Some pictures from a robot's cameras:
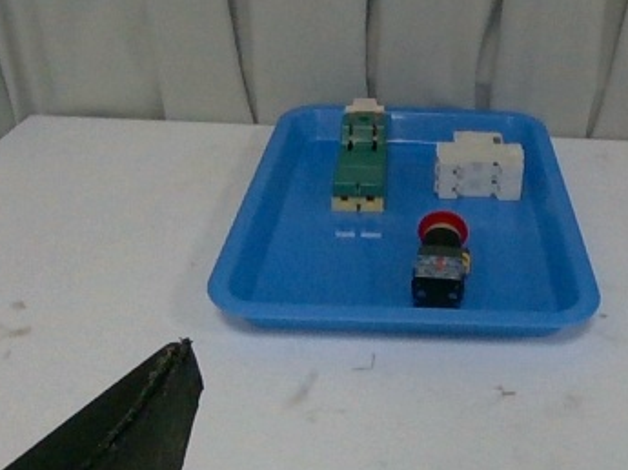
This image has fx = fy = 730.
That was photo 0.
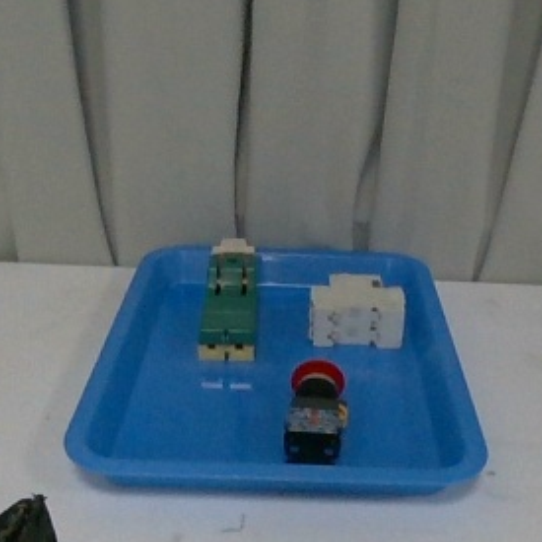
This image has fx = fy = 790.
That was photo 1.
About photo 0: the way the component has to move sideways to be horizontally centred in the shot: left.
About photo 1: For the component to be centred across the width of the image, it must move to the left.
